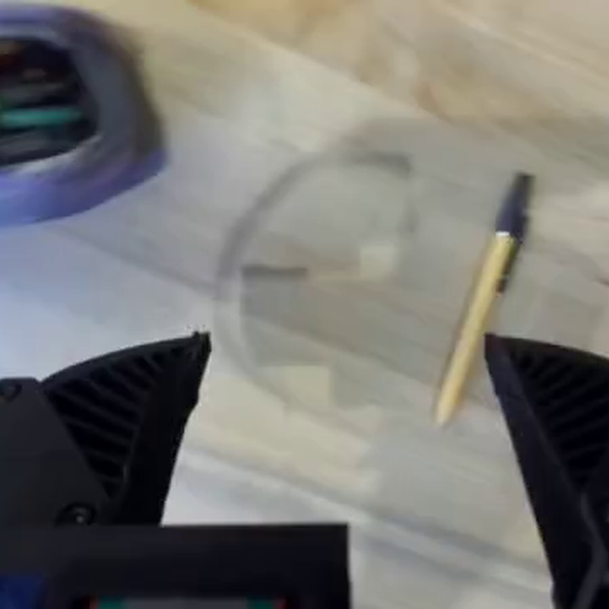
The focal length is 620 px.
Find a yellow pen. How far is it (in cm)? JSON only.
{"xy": [481, 301], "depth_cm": 34.0}
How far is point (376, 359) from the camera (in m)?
0.35
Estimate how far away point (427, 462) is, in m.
0.37
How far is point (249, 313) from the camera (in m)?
0.35
